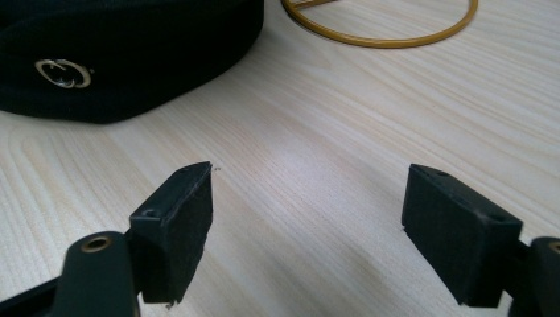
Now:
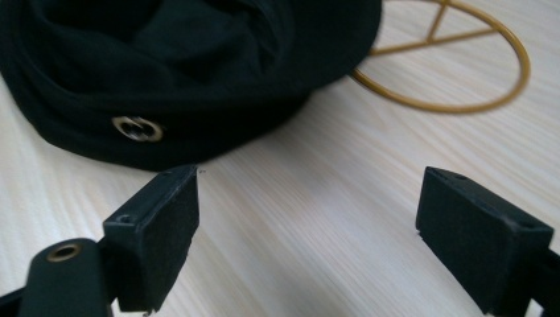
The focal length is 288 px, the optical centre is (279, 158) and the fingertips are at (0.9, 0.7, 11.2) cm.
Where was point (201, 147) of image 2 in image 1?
[138, 93]
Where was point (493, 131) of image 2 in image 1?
[442, 61]
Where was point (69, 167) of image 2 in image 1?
[5, 128]
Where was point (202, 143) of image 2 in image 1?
[138, 89]
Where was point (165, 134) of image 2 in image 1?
[93, 77]
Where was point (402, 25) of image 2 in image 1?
out of view
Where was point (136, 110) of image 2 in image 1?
[57, 48]
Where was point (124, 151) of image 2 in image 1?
[56, 103]
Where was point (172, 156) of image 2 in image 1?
[107, 104]
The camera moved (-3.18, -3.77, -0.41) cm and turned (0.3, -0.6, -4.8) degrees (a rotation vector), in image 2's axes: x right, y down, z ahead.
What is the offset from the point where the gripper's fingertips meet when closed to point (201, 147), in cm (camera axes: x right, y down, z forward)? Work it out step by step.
Same point in image 1: (138, 93)
Lens distortion: small
With the camera's turn undone = (138, 93) rotated by (-0.3, 0.6, 4.8) degrees = (148, 84)
Parallax in y = 84 - 147 = -63 px
Pixels from centre = 84 - 158 = -74 px
Depth = (focal length * move down - pixels from centre * move ahead) / parallax = (288 * (-3.77) - (-74) * (-0.41)) / (-63) = (-1085.76 - 30.34) / (-63) = -1116.1 / (-63) = 17.7 cm
Right of the camera = (x - centre x) * depth / focal length = (201 - 279) * 17.7 / 288 = -4.8 cm
Down from the camera = (y - centre y) * depth / focal length = (147 - 158) * 17.7 / 288 = -0.7 cm
From the fingertips = (right, down, depth) - fingertips = (-4.8, -0.7, 17.7) - (0.9, 0.7, 11.2) = (-5.7, -1.4, 6.5) cm
Between the fingers? no
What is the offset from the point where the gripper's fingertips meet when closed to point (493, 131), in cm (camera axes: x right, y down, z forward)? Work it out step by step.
Same point in image 1: (442, 61)
Lens distortion: small
With the camera's turn undone = (442, 61) rotated by (-0.3, 0.6, 4.8) degrees = (453, 76)
Parallax in y = 76 - 131 = -55 px
Pixels from centre = 76 - 158 = -82 px
Depth = (focal length * move down - pixels from centre * move ahead) / parallax = (288 * (-3.77) - (-82) * (-0.41)) / (-55) = (-1085.76 - 33.62) / (-55) = -1119.38 / (-55) = 20.4 cm
Right of the camera = (x - centre x) * depth / focal length = (493 - 279) * 20.4 / 288 = 15.2 cm
Down from the camera = (y - centre y) * depth / focal length = (131 - 158) * 20.4 / 288 = -1.9 cm
From the fingertips = (right, down, depth) - fingertips = (15.2, -1.9, 20.4) - (0.9, 0.7, 11.2) = (14.3, -2.6, 9.2) cm
Between the fingers? no
